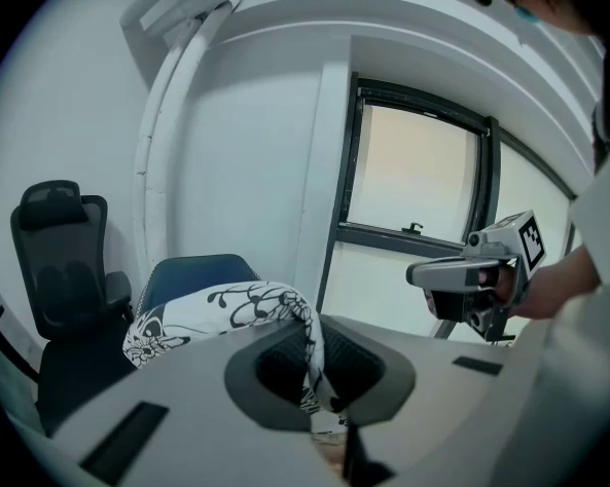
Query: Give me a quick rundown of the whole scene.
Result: A wrist or hand-held gripper camera looks into a white-walled room, with a white cloth with black floral patterns between the dark jaws. Behind it are a black mesh office chair, a blue chair, white pipes and dark-framed windows. On the right, someone's hand is holding another gripper device with a black-and-white marker on it.
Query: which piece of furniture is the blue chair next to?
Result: It's next to the black mesh office chair with the headrest.
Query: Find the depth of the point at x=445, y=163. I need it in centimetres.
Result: approx. 64.0 centimetres
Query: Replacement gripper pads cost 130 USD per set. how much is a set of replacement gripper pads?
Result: A set costs 130 USD.
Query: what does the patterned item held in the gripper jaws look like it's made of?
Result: Fabric, probably woven cloth
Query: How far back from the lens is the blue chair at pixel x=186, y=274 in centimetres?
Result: approx. 39.9 centimetres
